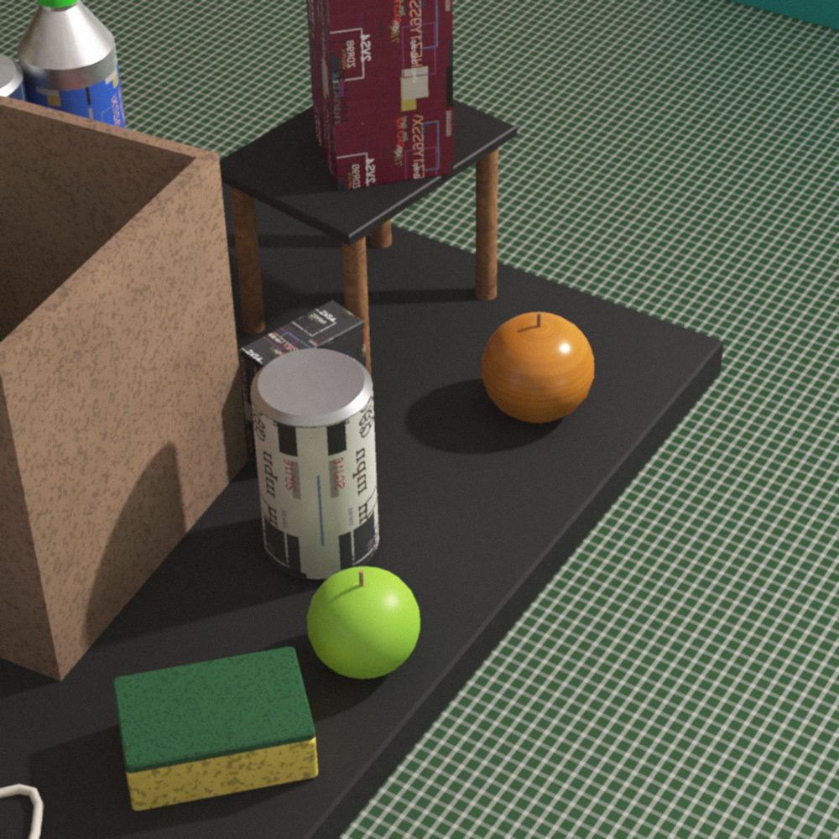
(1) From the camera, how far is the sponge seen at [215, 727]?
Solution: Approximately 100 cm
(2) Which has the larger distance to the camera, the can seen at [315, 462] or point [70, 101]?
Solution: Point [70, 101]
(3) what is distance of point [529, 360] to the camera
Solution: Approximately 119 cm
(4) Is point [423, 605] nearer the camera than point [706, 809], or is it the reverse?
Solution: Point [423, 605]
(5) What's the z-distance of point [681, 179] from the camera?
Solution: Approximately 296 cm
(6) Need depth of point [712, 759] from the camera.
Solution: Approximately 211 cm
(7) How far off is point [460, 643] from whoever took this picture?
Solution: Approximately 109 cm
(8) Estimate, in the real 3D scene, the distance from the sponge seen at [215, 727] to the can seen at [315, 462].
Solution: Approximately 16 cm
